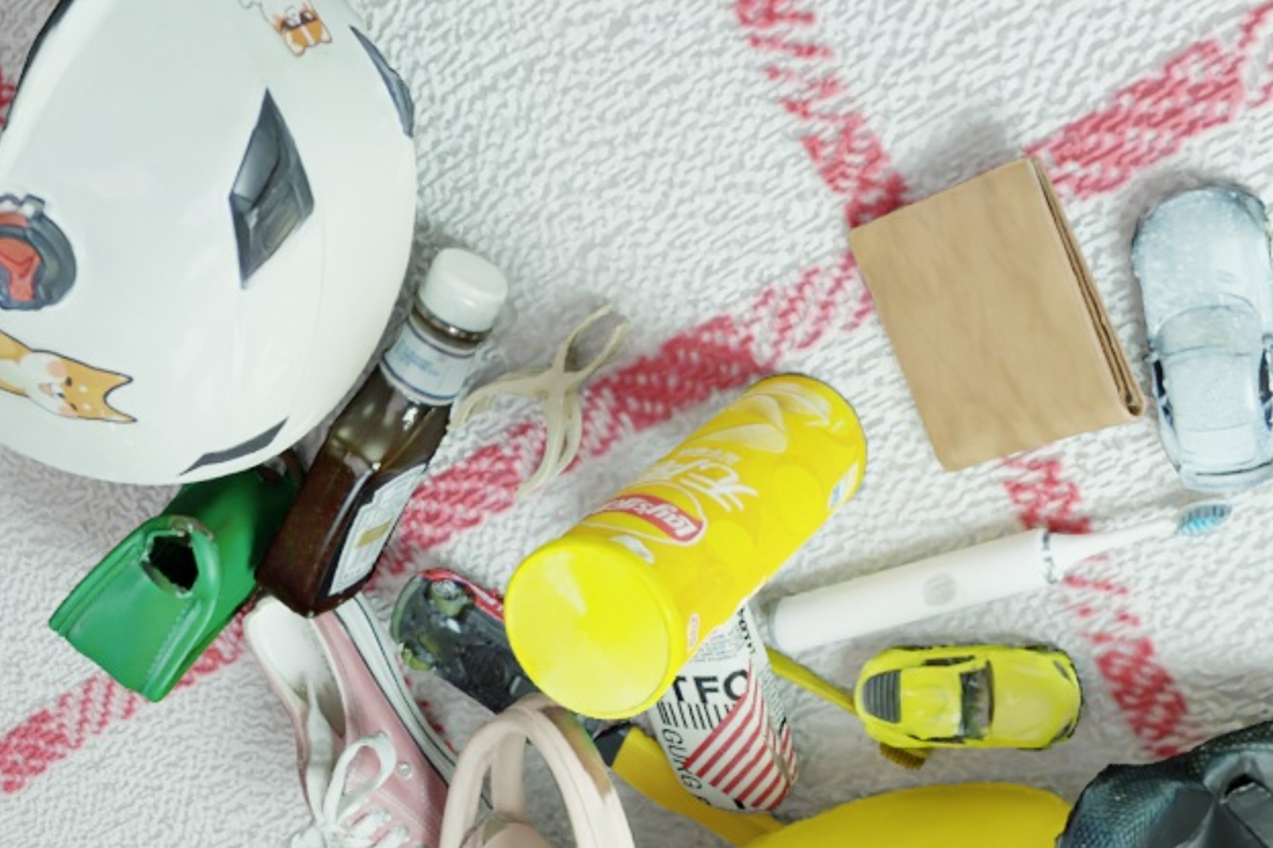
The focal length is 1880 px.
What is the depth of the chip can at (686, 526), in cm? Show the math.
Edges: (832, 386), (535, 684)
Actual span across the view ≈ 17.2 cm
Span in pixels = sqrt((832 - 535)^2 + (684 - 386)^2) = 421 px
Distance from the camera = focal length * actual span / span in pixels = 1880 * 17.2 / 421 = 76.8 cm
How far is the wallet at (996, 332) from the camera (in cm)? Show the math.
Edges: (940, 190), (1048, 444)
Actual span across the view ≈ 11.4 cm
Span in pixels = sqrt((1048 - 940)^2 + (444 - 190)^2) = 276 px
Distance from the camera = focal length * actual span / span in pixels = 1880 * 11.4 / 276 = 77.7 cm
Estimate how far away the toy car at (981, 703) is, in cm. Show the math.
Edges: (854, 699), (1082, 696)
Actual span across the view ≈ 10.4 cm
Span in pixels = sqrt((1082 - 854)^2 + (699 - 696)^2) = 228 px
Distance from the camera = focal length * actual span / span in pixels = 1880 * 10.4 / 228 = 85.8 cm
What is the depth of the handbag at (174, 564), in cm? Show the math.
Edges: (286, 457), (104, 671)
Actual span across the view ≈ 14.1 cm
Span in pixels = sqrt((286 - 104)^2 + (671 - 457)^2) = 281 px
Distance from the camera = focal length * actual span / span in pixels = 1880 * 14.1 / 281 = 94.3 cm
